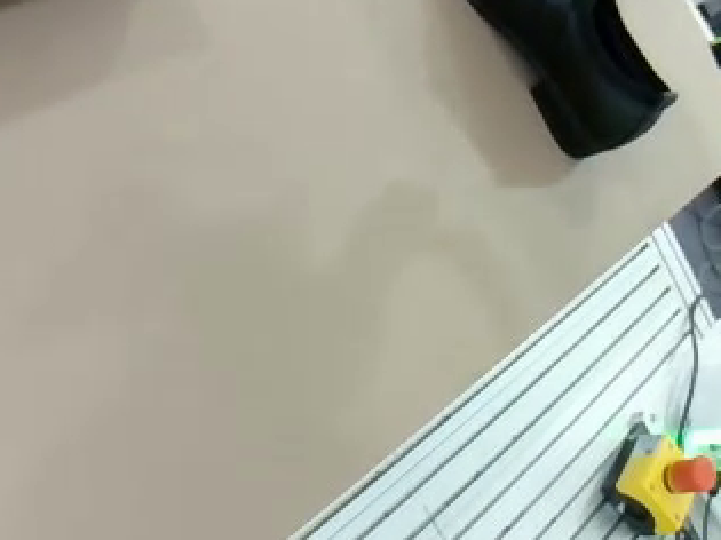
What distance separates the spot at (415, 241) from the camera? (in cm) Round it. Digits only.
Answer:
57
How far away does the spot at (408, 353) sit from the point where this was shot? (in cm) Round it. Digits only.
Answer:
54
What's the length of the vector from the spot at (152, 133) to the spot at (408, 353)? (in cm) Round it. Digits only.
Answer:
21
